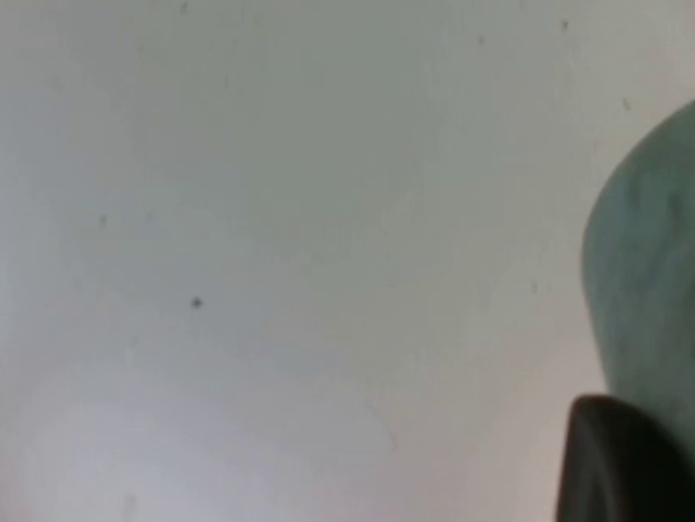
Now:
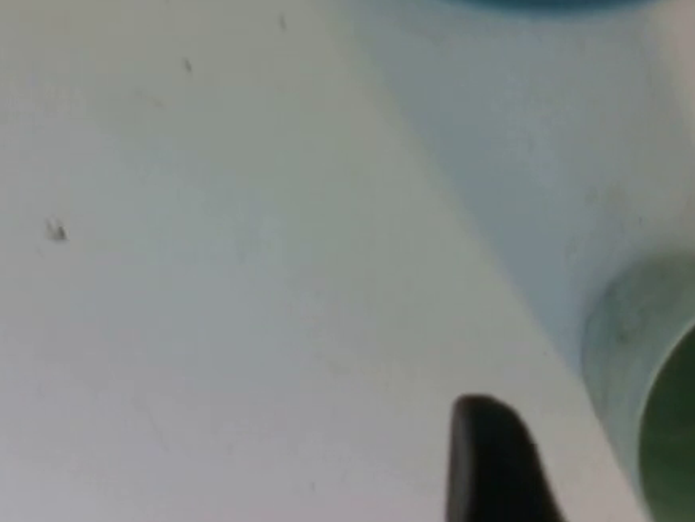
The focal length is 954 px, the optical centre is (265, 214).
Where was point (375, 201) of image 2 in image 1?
out of view
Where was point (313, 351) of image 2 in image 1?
[128, 41]
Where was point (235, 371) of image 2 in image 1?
[4, 63]
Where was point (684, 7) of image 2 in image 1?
out of view
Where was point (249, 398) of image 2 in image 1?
[29, 105]
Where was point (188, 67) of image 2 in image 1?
out of view
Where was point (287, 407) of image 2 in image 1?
[88, 123]
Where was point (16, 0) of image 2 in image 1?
out of view
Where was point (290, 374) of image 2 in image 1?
[93, 73]
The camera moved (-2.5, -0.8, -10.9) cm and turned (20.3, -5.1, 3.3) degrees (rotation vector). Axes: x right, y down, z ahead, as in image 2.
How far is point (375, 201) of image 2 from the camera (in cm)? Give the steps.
In image 1: out of view, so can't triangulate
Depth: about 29.8 cm
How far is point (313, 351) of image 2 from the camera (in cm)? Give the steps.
In image 1: (128, 41)
Lens distortion: small
Without the rotation = (128, 41) rotated by (-20.3, 5.1, -3.3) degrees = (215, 388)
Parallax in x = 215 - 313 = -98 px
Pixels from centre = 215 - 265 = -50 px
Depth = (focal length * move right - pixels from centre * move ahead) / parallax = (954 * (-2.5) - (-50) * (-10.9)) / (-98) = (-2385 - 545) / (-98) = -2930 / (-98) = 29.9 cm
